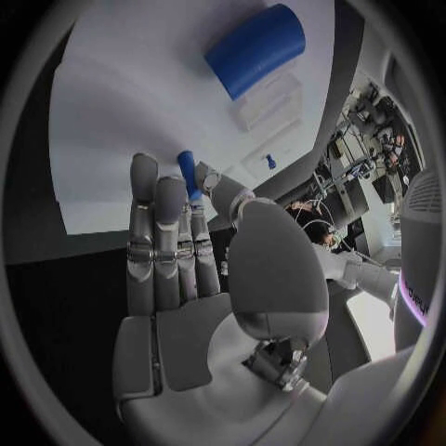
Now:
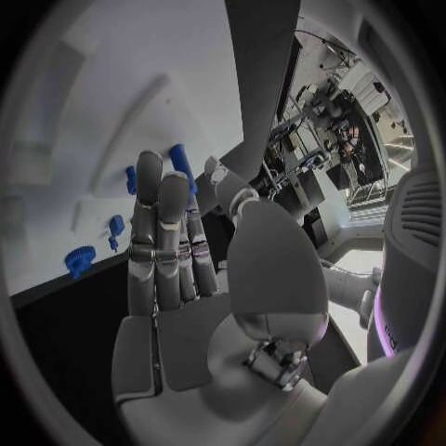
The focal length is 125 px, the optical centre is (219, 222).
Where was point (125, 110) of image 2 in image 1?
[283, 127]
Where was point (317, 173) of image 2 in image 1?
[362, 182]
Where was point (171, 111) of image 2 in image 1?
[294, 132]
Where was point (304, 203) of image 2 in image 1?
[349, 210]
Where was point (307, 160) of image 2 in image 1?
[353, 168]
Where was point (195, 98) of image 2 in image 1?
[304, 128]
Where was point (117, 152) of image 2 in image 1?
[270, 145]
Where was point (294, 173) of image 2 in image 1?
[340, 180]
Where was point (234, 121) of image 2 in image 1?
[312, 139]
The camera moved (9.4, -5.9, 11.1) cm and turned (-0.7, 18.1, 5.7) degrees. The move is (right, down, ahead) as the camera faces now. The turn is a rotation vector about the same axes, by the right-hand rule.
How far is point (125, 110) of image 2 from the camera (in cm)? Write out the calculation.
In image 1: (283, 127)
Lens distortion: too large to triangulate
Estimated depth ≈ 5.6 cm
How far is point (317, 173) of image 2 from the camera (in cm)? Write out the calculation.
In image 1: (362, 182)
Lens distortion: too large to triangulate
Estimated depth ≈ 252.9 cm
